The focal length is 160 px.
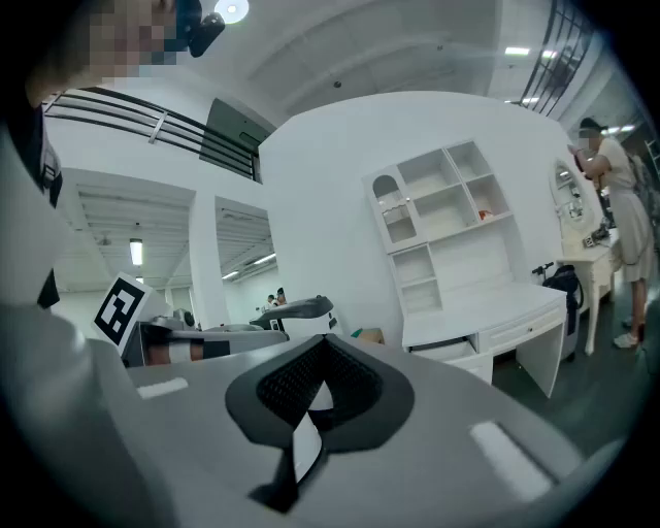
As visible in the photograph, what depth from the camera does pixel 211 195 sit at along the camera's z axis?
4.459 feet

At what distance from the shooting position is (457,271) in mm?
1030

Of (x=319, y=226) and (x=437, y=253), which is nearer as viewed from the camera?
(x=437, y=253)

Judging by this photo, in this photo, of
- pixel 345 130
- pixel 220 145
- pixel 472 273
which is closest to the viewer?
pixel 472 273

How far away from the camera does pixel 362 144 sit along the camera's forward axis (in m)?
1.341

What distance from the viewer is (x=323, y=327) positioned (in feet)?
3.588

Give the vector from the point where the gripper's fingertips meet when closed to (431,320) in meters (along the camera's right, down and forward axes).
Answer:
(0.655, 0.320, 0.750)

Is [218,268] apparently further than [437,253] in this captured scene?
Yes

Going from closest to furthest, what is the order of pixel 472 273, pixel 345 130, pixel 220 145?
pixel 472 273 < pixel 345 130 < pixel 220 145

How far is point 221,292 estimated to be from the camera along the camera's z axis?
4.111 ft

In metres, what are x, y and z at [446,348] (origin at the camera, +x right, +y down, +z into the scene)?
(0.651, 0.484, 0.689)

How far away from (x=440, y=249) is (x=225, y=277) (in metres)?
6.768

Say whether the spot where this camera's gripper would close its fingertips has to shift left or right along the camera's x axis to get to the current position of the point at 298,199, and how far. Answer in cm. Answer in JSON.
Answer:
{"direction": "left", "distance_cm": 35.7}

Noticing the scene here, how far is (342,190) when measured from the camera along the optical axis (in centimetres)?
147.0

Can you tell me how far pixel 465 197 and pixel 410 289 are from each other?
2.651 ft

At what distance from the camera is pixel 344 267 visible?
58.57 inches

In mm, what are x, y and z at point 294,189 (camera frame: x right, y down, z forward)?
(-427, -881, 1779)

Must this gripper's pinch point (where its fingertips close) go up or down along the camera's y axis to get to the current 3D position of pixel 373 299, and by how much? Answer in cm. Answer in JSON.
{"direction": "down", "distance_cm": 28.8}

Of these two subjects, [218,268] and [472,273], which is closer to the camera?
[472,273]

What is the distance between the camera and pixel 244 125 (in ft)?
10.594

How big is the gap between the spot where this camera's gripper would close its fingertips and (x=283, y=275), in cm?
187.6

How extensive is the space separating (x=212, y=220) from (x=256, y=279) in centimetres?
460.7

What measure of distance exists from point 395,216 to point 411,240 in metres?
0.212

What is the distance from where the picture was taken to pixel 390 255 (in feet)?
3.508

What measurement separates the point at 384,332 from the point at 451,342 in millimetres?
641

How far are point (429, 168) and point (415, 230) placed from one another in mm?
618

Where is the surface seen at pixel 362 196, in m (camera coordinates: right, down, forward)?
(0.307, -0.607, 1.377)
